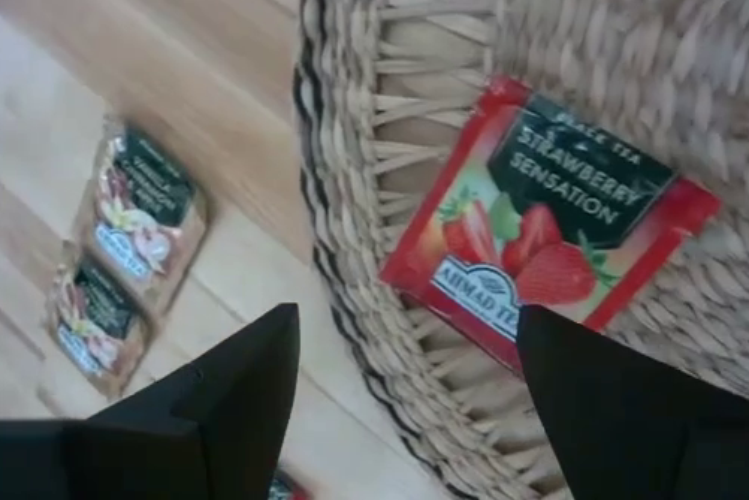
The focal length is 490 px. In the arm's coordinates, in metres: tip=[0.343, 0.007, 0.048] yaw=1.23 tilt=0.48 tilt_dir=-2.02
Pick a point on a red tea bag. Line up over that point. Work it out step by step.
Red tea bag: at (550, 222)
Spot straight below the gripper: (471, 253)
Offset right in the picture ≈ 0.022 m
Offset up in the picture ≈ 0.012 m
Picture right, in the arm's axes = (cos(yaw), sin(yaw)) = (cos(1.23), sin(1.23)) = (0.334, 0.942)
Picture up, in the arm's axes = (-sin(yaw), cos(yaw)) = (-0.942, 0.334)
Move = offset right × picture right + offset up × picture up = 0.022 × (0.334, 0.942) + 0.012 × (-0.942, 0.334) = (-0.004, 0.025) m
Target = tip + move = (0.343, 0.007) + (-0.004, 0.025) = (0.339, 0.032) m
Length of the move = √((-0.004)² + 0.025²) = 0.025 m
Lined up before the move (within 0.02 m)? 0.025 ≥ 0.02, so no
